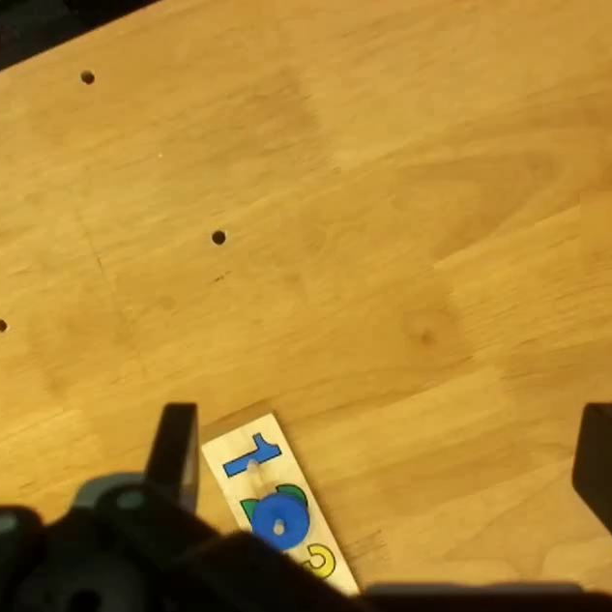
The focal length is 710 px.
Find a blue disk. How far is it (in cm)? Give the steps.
Location: (278, 509)
Edge pixels: (258, 503), (304, 537)
Size in pixels = sqrt((304 - 258)^2 + (537 - 503)^2) = 57 px
Physical size: about 3.7 cm
Distance = focal length * physical size / size in pixels = 710 * 3.7 / 57 = 46.1 cm
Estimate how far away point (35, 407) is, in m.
0.483
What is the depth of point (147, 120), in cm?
45.0
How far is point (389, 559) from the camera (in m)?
0.477
